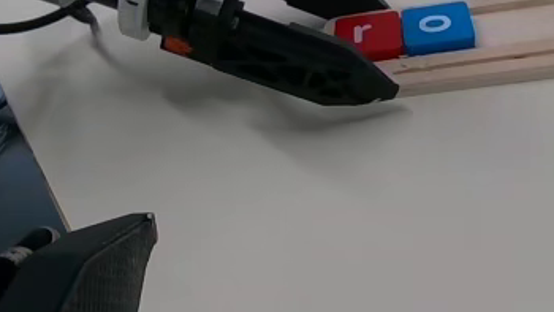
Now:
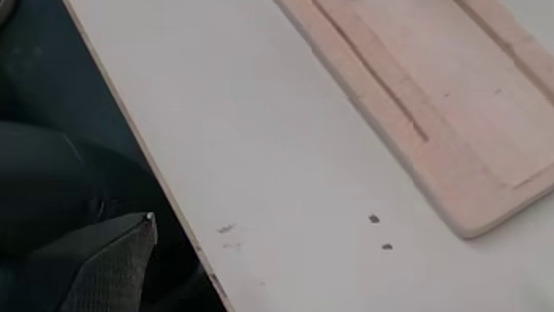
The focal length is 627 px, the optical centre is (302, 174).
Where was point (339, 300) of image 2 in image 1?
out of view
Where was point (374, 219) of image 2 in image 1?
out of view
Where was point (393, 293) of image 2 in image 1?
out of view
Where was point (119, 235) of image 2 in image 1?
on the gripper
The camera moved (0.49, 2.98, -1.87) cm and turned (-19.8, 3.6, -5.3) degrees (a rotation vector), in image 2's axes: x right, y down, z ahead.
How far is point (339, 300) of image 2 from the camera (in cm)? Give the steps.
In image 1: out of view, so can't triangulate
Depth ≈ 18.7 cm
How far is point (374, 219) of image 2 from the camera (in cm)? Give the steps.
In image 1: out of view, so can't triangulate
Depth ≈ 19.3 cm
